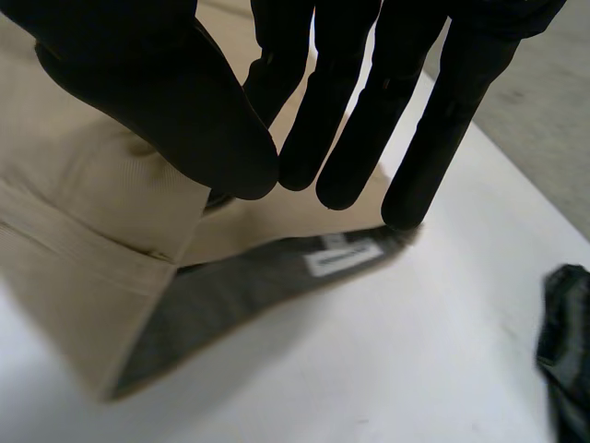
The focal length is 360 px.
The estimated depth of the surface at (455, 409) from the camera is 0.246 meters.
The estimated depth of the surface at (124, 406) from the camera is 0.158 meters.
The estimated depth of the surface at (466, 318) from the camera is 0.307 meters.
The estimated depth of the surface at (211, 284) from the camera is 0.211 meters.
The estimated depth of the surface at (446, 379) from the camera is 0.257 meters.
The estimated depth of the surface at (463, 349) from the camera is 0.284 meters.
